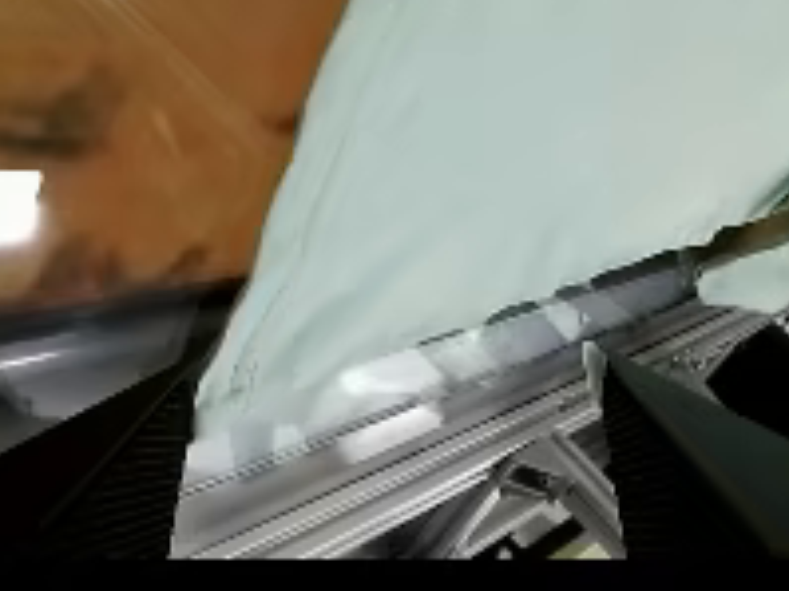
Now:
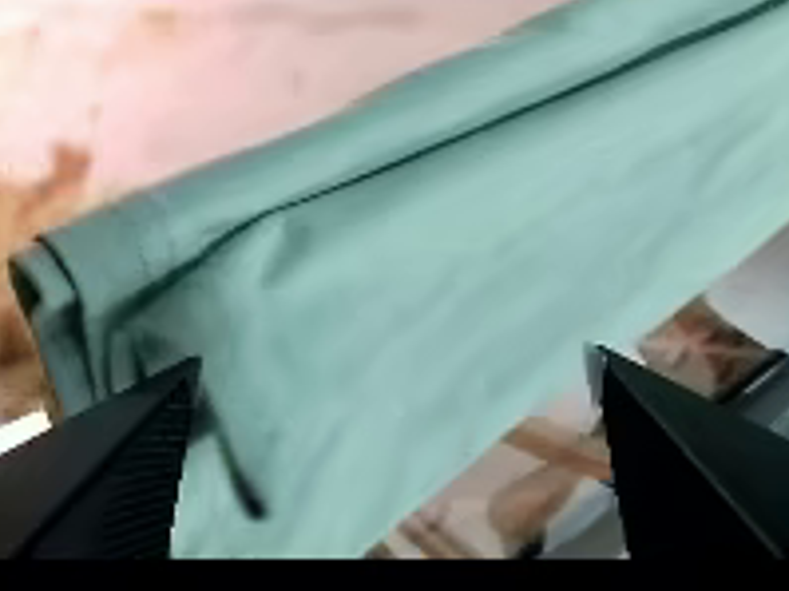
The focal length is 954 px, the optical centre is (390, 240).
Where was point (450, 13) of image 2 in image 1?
out of view
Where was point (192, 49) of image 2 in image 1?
out of view
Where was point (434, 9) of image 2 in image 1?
out of view
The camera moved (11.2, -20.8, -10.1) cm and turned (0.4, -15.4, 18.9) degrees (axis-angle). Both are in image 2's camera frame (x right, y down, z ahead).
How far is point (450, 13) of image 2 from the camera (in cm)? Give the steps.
In image 1: out of view, so can't triangulate
Depth ~ 24.7 cm
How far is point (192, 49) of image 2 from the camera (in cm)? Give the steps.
In image 1: out of view, so can't triangulate
Depth ~ 20.1 cm
